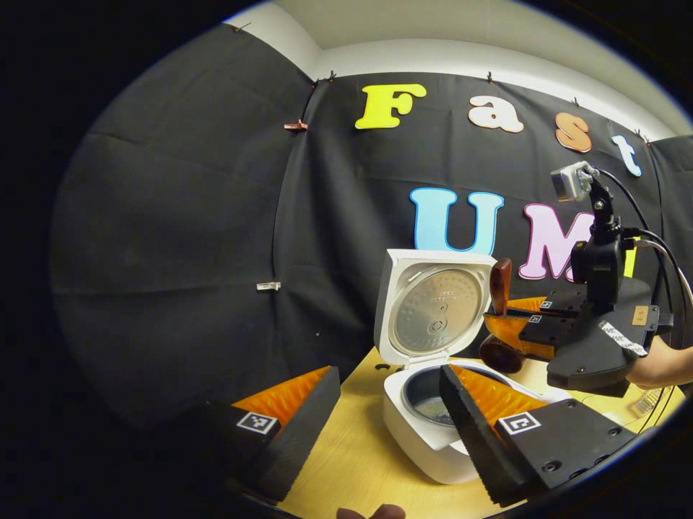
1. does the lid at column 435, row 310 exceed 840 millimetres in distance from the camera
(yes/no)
no
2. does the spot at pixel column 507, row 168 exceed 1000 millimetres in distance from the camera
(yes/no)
no
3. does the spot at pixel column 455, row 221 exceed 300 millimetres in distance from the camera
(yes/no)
yes
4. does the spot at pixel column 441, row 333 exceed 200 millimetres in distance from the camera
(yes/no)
yes
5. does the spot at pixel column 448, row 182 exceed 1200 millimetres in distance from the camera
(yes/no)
no
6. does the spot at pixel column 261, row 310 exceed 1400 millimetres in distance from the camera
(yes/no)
no
